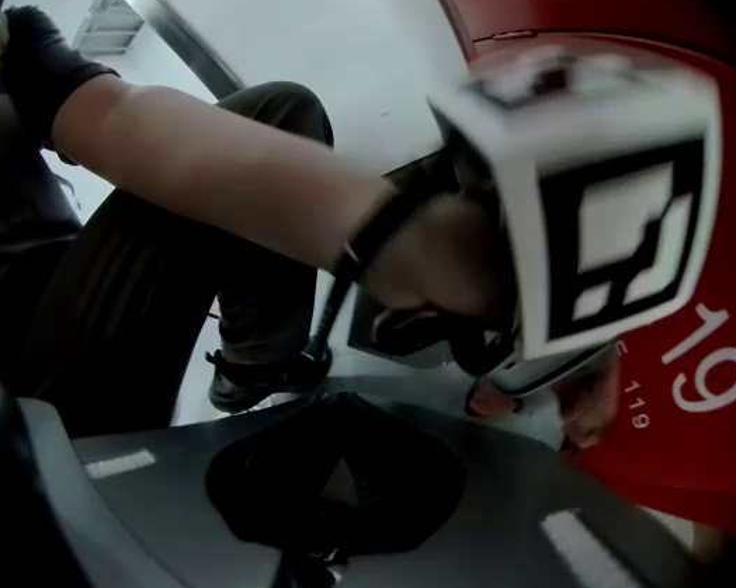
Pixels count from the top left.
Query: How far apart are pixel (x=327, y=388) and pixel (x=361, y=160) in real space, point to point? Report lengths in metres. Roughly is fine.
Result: 0.49
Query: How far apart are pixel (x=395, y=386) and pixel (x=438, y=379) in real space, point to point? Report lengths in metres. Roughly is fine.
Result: 0.07
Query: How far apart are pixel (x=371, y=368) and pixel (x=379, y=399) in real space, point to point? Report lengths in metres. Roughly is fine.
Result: 0.06
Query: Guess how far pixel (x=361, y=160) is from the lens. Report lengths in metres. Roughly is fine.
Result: 0.43
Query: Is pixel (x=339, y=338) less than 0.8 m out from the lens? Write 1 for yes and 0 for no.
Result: 1
